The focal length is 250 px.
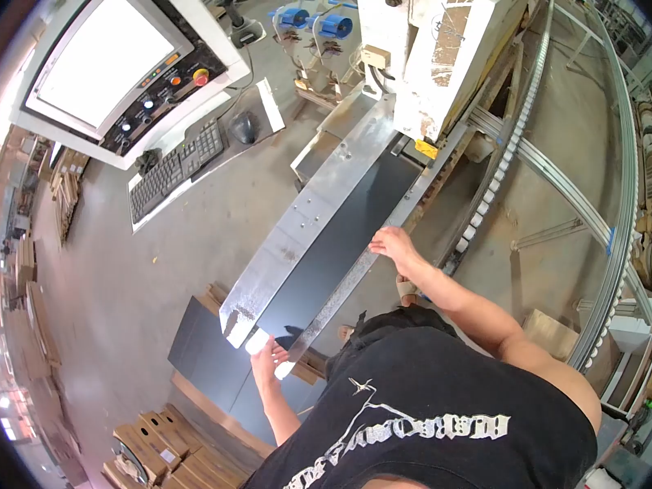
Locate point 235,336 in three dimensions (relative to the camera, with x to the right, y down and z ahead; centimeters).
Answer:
(-25.1, 25.2, 62.4)

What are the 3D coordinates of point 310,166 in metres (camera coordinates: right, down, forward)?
(-0.067, -0.326, 1.017)

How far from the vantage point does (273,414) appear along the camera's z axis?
1.336 feet

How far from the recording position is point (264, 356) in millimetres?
503

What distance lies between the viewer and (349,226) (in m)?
0.61

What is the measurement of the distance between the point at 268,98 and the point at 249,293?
1.737 ft

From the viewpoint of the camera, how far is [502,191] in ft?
4.41

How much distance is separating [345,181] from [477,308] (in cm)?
42.8

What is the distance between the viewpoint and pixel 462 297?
39.8 cm

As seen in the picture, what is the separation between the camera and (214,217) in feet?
5.77

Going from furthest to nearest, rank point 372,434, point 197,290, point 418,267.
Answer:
point 197,290
point 418,267
point 372,434

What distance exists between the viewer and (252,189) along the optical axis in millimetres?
1698

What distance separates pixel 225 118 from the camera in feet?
2.04

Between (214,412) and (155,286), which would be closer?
(214,412)

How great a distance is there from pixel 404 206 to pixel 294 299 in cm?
35.7

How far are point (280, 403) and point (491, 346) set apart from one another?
1.395 ft

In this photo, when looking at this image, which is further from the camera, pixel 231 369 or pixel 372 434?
pixel 231 369

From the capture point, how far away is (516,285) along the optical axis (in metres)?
1.24

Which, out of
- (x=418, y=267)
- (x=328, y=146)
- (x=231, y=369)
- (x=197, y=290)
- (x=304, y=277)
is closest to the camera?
(x=418, y=267)

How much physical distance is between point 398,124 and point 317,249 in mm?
363

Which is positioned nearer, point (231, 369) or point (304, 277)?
point (304, 277)

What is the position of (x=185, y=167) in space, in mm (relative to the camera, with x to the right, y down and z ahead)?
(-405, -219, 611)

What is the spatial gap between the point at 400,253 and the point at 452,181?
54.00 inches
